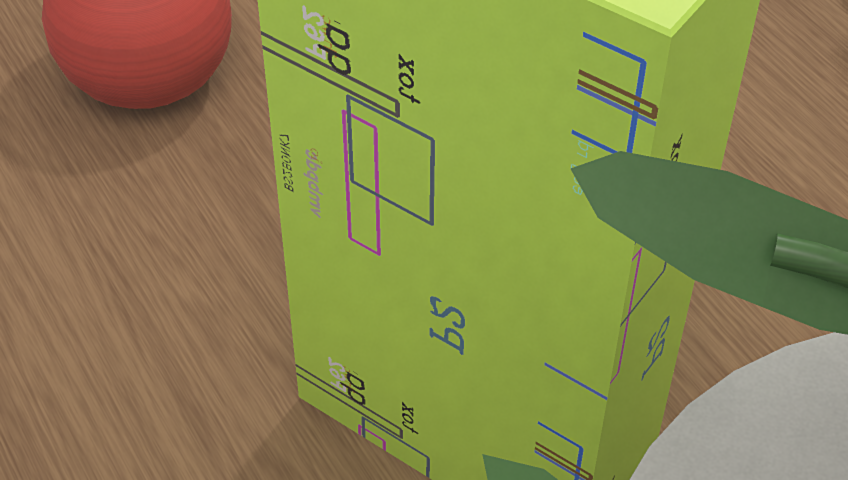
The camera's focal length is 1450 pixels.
* **which farther pixel (x=655, y=429) vs pixel (x=689, y=108):** pixel (x=655, y=429)
* **z offset pixel (x=8, y=291) from pixel (x=591, y=270) (mm):** 142
* **closer: pixel (x=325, y=390) or pixel (x=399, y=39):** pixel (x=399, y=39)
* **pixel (x=567, y=185) depth from viewpoint (mm):** 273
* **pixel (x=689, y=108) to pixel (x=655, y=429) straight line (mm):** 131
